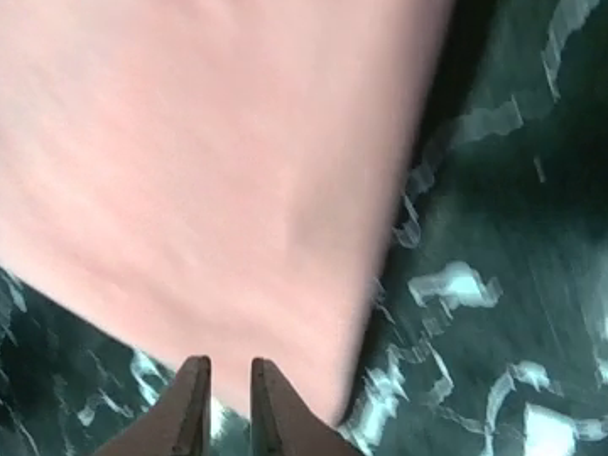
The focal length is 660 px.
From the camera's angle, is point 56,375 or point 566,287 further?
point 56,375

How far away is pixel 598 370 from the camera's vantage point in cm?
16.6

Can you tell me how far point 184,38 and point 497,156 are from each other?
82 millimetres

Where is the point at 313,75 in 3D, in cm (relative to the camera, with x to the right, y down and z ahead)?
(0.2, -3.6, 16.1)

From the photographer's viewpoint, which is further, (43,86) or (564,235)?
(43,86)

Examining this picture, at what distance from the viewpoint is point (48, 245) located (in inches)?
9.05

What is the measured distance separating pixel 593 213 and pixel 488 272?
0.096 feet

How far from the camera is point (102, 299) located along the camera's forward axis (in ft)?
0.745

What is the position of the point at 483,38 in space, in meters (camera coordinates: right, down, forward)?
(0.038, -0.040, 0.149)

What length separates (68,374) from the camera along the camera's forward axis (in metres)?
0.314

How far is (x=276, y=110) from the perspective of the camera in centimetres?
16.8

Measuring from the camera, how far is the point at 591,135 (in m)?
0.146

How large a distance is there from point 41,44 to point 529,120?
5.45 inches

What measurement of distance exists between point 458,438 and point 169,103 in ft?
0.421

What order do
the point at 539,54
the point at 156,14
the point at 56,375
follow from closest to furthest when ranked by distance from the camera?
1. the point at 539,54
2. the point at 156,14
3. the point at 56,375

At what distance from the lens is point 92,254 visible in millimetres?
217

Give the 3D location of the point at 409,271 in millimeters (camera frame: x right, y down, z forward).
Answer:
(28, 12, 183)

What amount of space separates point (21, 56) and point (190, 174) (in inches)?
2.69

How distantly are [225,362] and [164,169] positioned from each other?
0.069m

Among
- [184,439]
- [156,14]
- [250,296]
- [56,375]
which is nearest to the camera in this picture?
[184,439]

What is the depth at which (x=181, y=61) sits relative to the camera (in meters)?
0.174

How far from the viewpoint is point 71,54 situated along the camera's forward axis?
0.191 meters

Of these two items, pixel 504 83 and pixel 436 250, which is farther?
pixel 436 250
